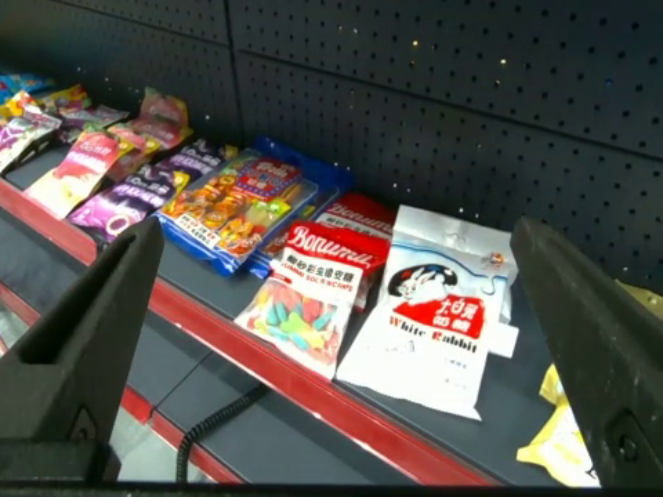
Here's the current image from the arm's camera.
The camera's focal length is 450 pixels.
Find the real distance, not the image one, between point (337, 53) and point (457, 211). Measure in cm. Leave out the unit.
25.9
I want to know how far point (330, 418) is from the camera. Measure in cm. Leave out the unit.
46.9
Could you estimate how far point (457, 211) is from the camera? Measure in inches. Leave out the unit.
24.6
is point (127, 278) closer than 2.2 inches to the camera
no
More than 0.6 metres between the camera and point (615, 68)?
no
